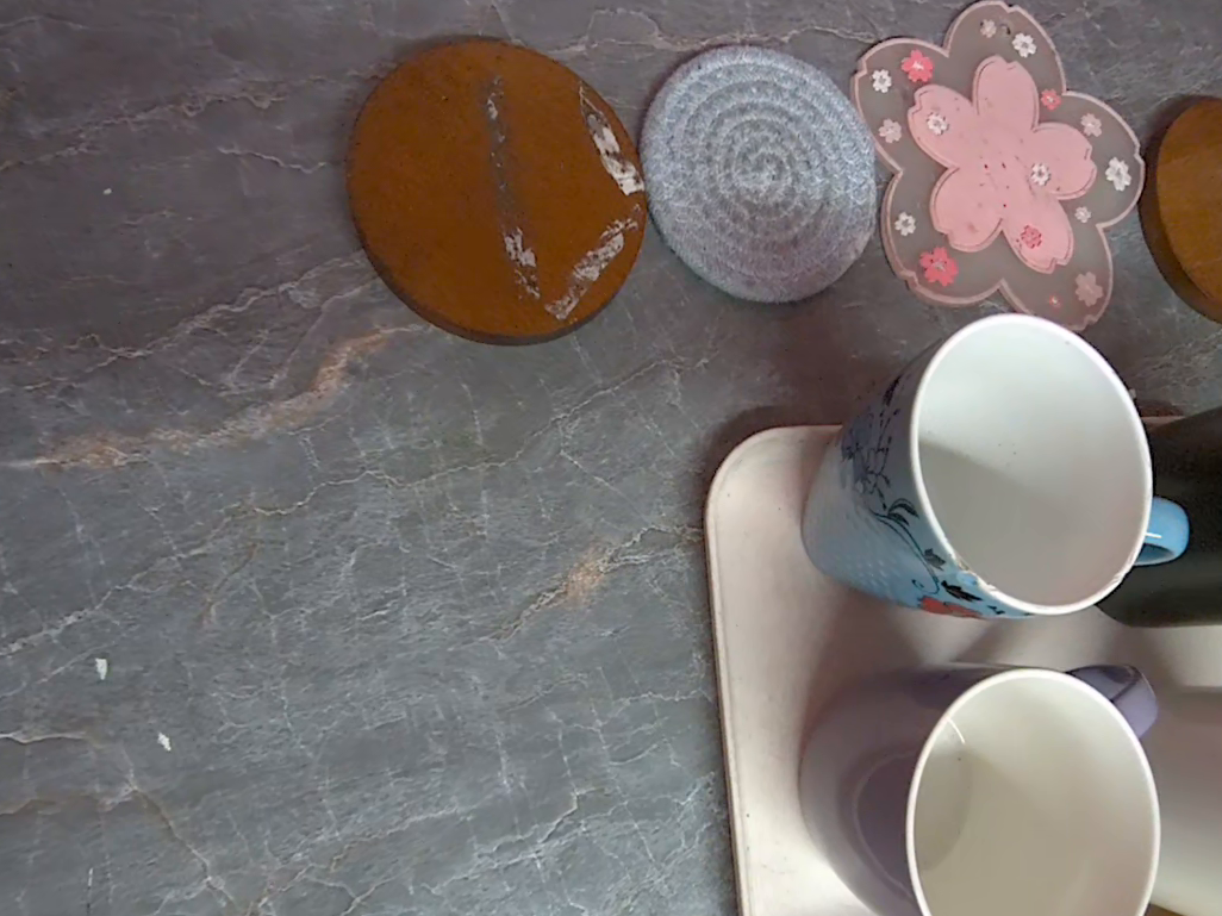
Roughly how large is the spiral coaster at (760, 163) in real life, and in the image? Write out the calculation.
Physical span ~ 10.6 cm
Edge pixels: (741, 46), (779, 302)
Apparent span = sqrt((779 - 741)**2 + (302 - 46)**2) = 259 px
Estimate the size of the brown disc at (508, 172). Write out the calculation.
Physical span ~ 10.9 cm
Edge pixels: (410, 304), (579, 78)
Apparent span = sqrt((579 - 410)**2 + (304 - 78)**2) = 282 px
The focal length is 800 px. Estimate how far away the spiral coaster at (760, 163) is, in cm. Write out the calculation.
Depth = focal length * physical span / apparent span = 800 * 10.6 / 259 = 32.7 cm
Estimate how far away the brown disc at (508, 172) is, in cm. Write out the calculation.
Depth = focal length * physical span / apparent span = 800 * 10.9 / 282 = 30.9 cm
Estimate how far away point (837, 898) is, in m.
0.303
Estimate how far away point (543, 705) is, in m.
0.288
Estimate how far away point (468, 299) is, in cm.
29.1
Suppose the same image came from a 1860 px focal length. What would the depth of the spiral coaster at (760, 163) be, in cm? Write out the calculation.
Depth = focal length * physical span / apparent span = 1860 * 10.6 / 259 = 76.1 cm
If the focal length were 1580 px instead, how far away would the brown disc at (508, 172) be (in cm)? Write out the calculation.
Depth = focal length * physical span / apparent span = 1580 * 10.9 / 282 = 61.1 cm
